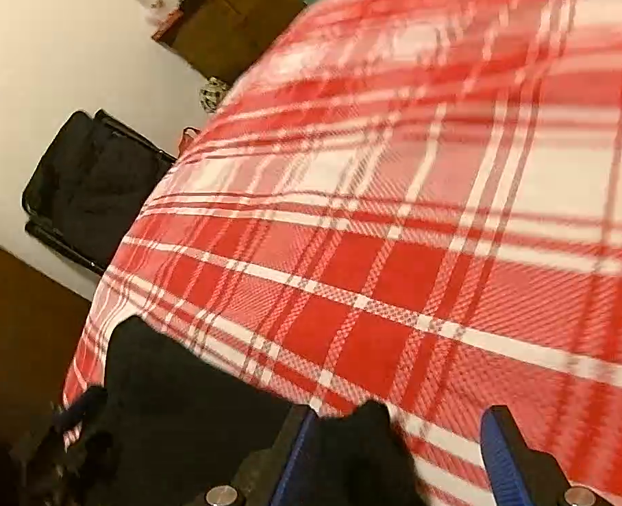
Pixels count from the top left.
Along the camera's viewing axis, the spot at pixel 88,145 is 155.8 cm out.
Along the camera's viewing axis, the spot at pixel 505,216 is 16.6 cm out.
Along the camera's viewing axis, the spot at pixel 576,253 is 13.5 cm out.
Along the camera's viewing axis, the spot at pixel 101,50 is 159.9 cm out.
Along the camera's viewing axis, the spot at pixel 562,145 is 16.4 cm out.
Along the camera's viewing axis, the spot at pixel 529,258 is 14.8 cm out.
